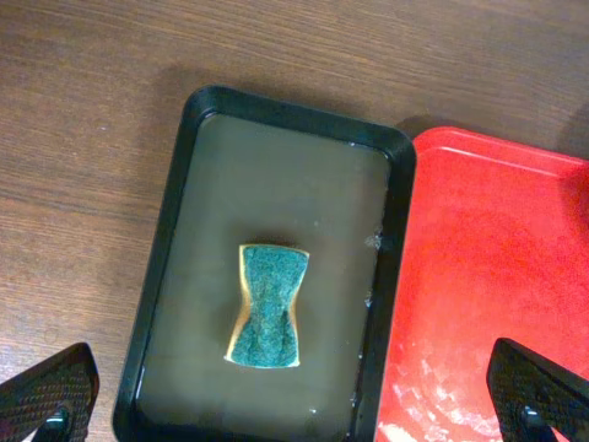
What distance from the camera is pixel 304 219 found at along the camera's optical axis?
343 mm

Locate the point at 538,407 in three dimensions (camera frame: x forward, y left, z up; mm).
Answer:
(77, -47, -36)

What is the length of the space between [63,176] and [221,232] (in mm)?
136

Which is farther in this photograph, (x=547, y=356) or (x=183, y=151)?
(x=547, y=356)

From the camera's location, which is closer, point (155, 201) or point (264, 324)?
point (264, 324)

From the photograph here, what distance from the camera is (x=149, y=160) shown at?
334 millimetres

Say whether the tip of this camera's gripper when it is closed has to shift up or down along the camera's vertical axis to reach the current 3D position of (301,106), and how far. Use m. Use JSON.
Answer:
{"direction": "up", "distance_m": 0.126}

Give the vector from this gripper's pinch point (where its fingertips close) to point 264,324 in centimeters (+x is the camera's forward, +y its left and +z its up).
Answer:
(20.4, 2.2, -4.4)

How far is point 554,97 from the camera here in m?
0.40

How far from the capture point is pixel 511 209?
0.37 m

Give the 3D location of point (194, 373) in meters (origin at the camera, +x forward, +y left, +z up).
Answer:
(0.314, 0.079, -0.121)

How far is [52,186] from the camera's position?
1.050ft

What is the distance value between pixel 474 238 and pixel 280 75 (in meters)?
0.23

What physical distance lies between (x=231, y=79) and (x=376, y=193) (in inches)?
6.44

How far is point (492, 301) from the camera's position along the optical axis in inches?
14.14

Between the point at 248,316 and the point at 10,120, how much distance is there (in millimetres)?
250

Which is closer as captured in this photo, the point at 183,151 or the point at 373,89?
the point at 183,151

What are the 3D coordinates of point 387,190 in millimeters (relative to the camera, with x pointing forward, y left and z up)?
(355, -82, 27)

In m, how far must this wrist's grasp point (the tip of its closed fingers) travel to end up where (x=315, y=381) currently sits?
0.25

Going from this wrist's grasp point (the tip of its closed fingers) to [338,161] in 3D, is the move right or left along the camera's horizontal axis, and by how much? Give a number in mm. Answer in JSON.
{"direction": "right", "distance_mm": 39}

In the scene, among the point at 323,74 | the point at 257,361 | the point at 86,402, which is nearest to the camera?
the point at 86,402

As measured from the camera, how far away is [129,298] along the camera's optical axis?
1.040 feet

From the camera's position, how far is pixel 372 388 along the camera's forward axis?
308 mm

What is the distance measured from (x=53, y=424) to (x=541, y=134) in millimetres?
446

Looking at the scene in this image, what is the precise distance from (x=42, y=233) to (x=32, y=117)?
0.319 feet

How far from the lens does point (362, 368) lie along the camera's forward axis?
1.077 feet

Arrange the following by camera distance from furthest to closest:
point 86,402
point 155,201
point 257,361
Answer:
1. point 155,201
2. point 257,361
3. point 86,402
